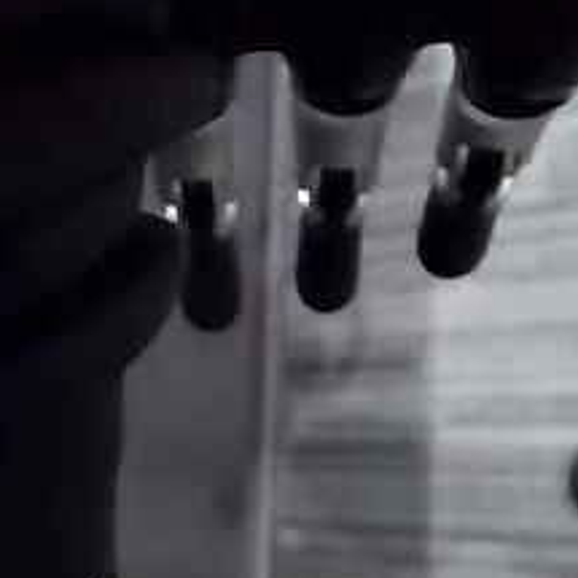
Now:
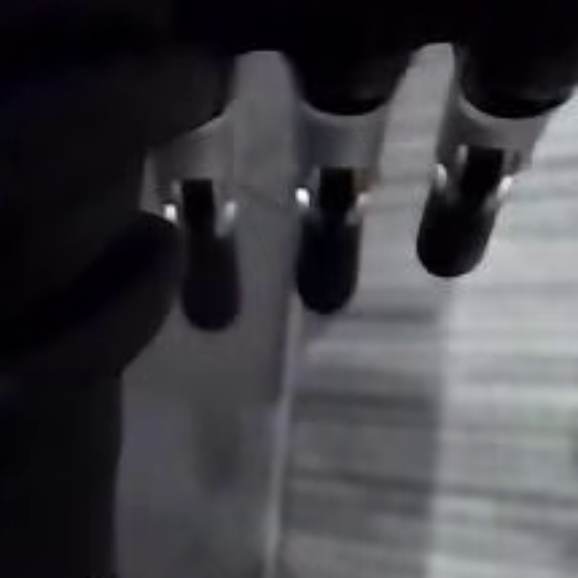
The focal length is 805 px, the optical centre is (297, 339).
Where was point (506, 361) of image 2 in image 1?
[490, 403]
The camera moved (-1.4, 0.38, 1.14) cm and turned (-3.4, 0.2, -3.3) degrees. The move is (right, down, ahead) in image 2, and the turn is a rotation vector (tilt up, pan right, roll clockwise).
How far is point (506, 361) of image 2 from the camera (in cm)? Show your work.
In image 1: (490, 403)
Lens distortion: small
Without the rotation = (490, 403) rotated by (3.4, -0.2, 3.3) degrees = (484, 366)
Parallax in x = 484 - 506 = -22 px
Pixels from centre = 484 - 297 = 187 px
Depth = (focal length * move right - pixels from centre * move ahead) / parallax = (805 * (-1.4) - 187 * 1.14) / (-22) = (-1127 - 213.18) / (-22) = -1340.18 / (-22) = 60.9 cm
